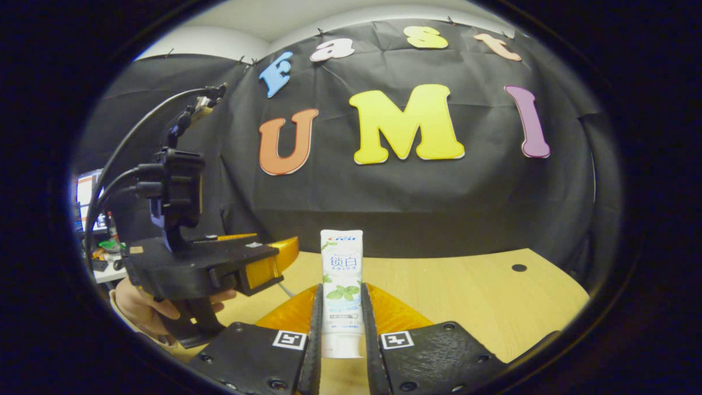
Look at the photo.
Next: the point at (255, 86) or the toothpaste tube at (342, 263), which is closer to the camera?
Pretty sure it's the toothpaste tube at (342, 263).
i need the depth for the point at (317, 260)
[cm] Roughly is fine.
It's roughly 59 cm from the lens.
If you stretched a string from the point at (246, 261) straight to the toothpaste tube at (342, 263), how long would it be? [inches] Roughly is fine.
Around 3 in.
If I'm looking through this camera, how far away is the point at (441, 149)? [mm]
502 mm or so.
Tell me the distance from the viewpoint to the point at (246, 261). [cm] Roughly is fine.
Looks like 13 cm.
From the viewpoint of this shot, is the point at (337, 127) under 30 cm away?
no
